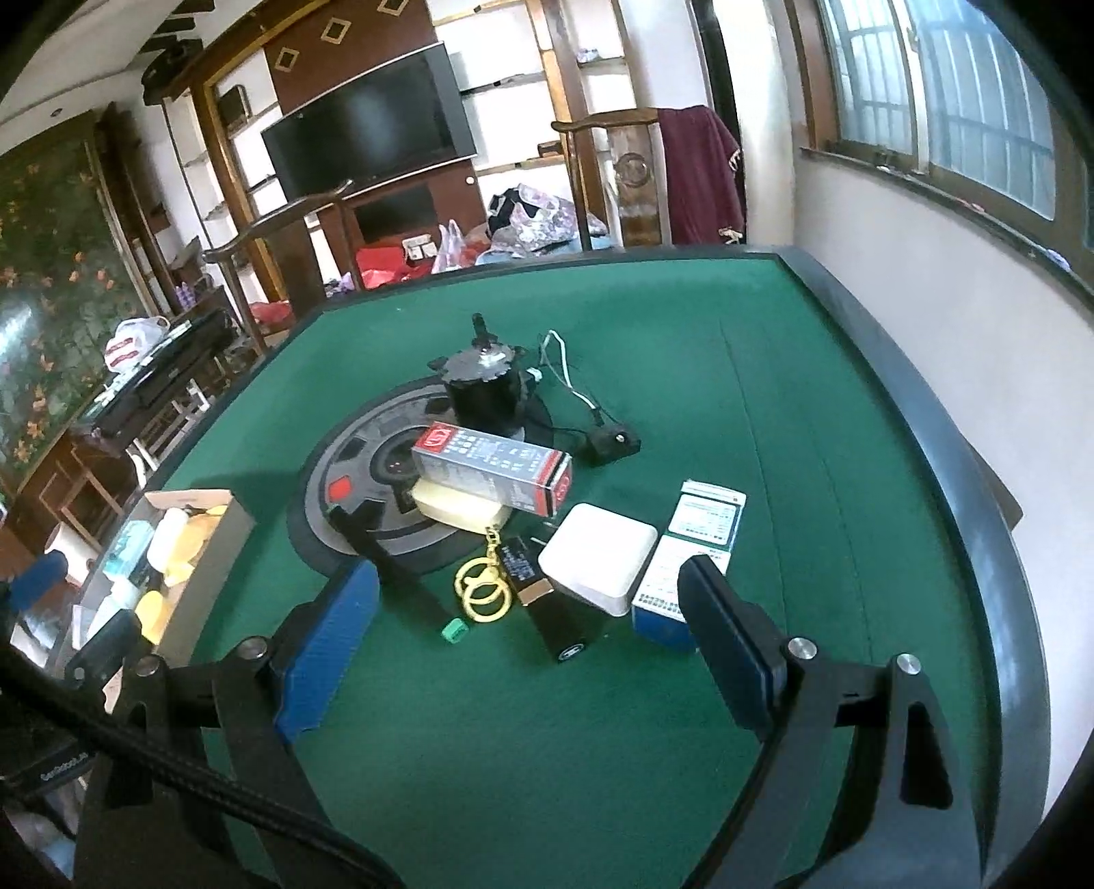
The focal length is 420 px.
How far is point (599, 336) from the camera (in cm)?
40.3
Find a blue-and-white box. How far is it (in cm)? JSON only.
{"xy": [664, 587], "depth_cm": 16.7}
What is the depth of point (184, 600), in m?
0.22
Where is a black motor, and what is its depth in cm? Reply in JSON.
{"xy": [483, 383], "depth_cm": 28.6}
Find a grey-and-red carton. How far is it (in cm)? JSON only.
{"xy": [494, 469], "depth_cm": 23.1}
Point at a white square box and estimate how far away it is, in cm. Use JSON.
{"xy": [597, 558], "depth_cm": 20.0}
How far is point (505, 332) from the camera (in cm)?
45.0
